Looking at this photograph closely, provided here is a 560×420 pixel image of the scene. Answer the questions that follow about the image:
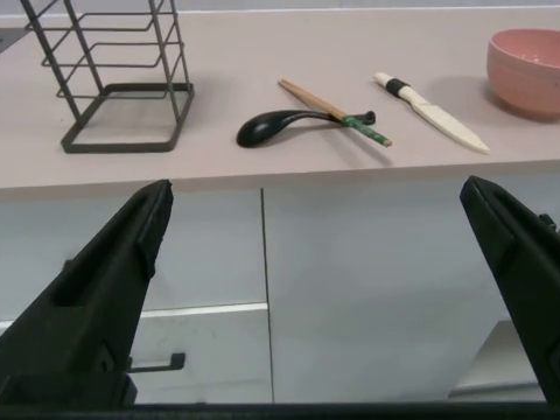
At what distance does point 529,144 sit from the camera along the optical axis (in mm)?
405

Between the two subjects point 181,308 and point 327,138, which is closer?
point 327,138

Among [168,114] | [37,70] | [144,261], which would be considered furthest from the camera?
[37,70]

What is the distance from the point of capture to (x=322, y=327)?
1.912 ft

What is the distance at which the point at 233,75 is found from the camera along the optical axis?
0.553m

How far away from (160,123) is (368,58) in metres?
0.351

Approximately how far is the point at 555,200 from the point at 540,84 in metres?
0.138

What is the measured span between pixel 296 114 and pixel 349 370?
0.505m

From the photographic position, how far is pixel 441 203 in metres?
0.425

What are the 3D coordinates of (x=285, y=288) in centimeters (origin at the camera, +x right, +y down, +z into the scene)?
(0.7, 10.5, 50.9)

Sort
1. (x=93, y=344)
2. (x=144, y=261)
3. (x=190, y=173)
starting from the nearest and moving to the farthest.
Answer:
(x=93, y=344) → (x=144, y=261) → (x=190, y=173)

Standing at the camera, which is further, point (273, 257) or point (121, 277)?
point (273, 257)

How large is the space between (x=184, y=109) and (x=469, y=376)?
81.8 cm

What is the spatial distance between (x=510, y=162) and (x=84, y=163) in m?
0.431

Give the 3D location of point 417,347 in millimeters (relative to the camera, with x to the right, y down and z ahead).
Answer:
(241, 242, 660)

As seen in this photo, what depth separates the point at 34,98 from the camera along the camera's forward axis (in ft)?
1.644

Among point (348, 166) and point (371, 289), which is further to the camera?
point (371, 289)

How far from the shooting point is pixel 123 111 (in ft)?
1.527

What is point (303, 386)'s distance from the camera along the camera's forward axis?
2.385 ft

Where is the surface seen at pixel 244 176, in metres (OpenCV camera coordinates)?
(-0.034, -0.032, 0.368)

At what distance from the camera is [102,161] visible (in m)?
0.390

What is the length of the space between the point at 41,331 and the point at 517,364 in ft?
3.401

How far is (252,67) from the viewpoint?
22.74 inches
